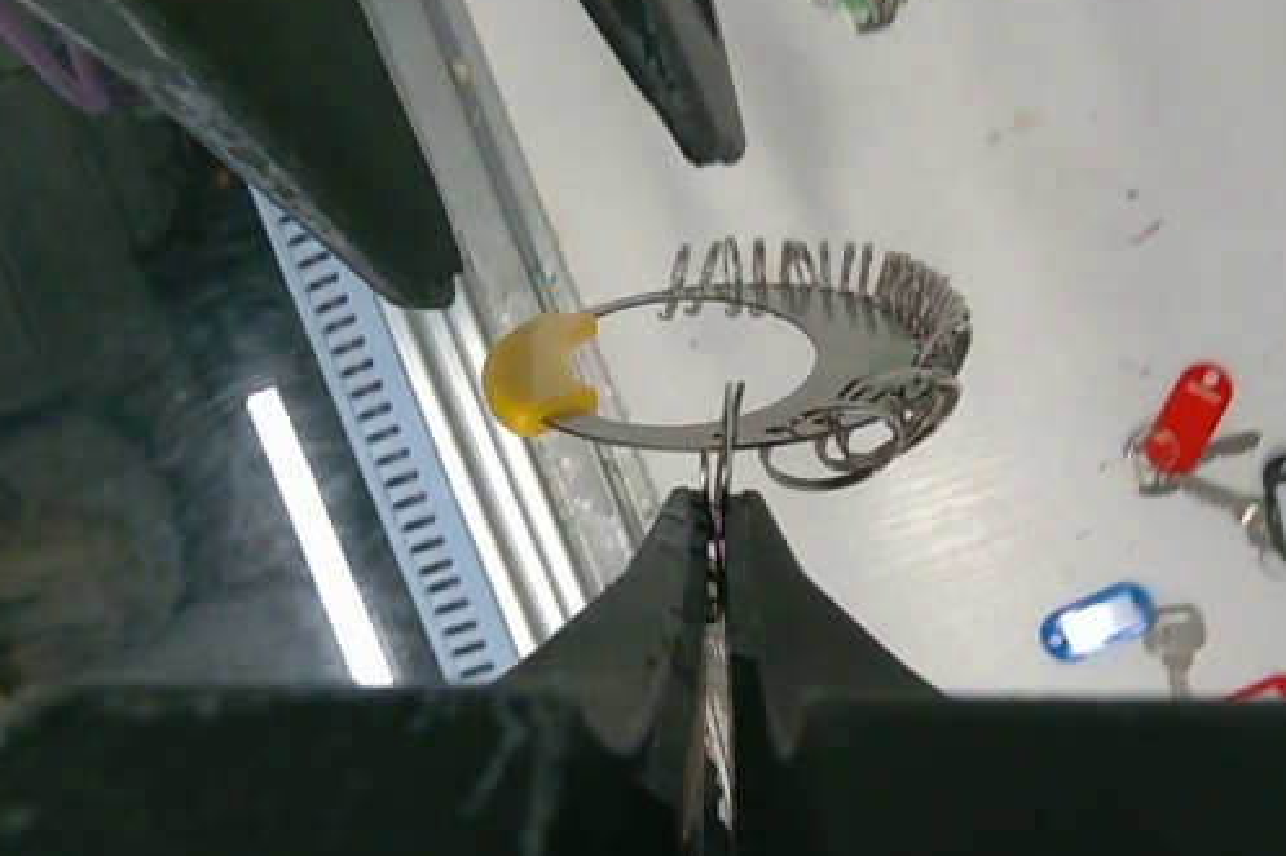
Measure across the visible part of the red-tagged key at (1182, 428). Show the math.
True size ≈ 4.8 cm
Edges: (1159, 471), (1217, 367)
Size in the image = √((1217 - 1159)² + (471 - 367)²) = 119 px
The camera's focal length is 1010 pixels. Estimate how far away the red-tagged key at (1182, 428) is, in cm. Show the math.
Distance from the camera = focal length · true size / size in the image = 1010 · 4.8 / 119 = 40.7 cm
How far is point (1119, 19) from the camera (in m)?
0.40
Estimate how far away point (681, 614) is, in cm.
9.3
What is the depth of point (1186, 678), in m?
0.42
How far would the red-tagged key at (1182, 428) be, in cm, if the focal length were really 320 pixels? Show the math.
Distance from the camera = focal length · true size / size in the image = 320 · 4.8 / 119 = 12.9 cm
